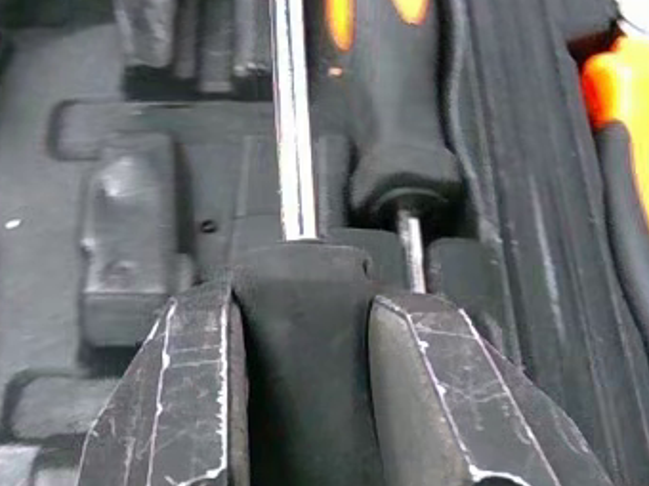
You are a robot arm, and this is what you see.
The distance between the lens and the spot at 514,14 is 7.5 inches.
By my estimate, the spot at 529,279 is 6.0 inches from the camera.
The depth at the screwdriver at 287,124 is 4.3 inches.
